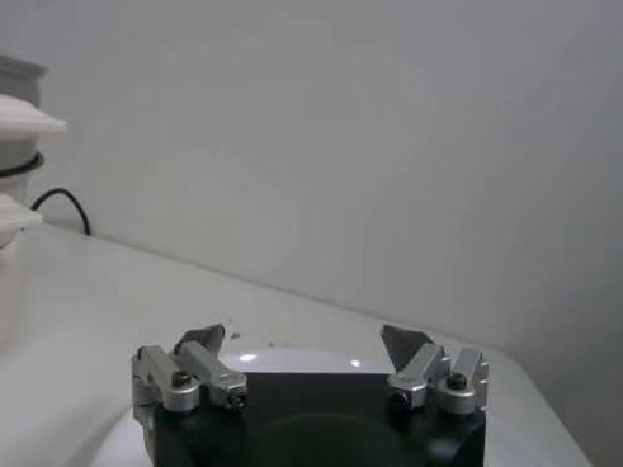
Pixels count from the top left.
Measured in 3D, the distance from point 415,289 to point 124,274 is 36.9 cm.
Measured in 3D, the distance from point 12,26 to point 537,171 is 71.3 cm.
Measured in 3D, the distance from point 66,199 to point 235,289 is 29.4 cm.
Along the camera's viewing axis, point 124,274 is 50.2 cm out.
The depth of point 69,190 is 59.2 cm.
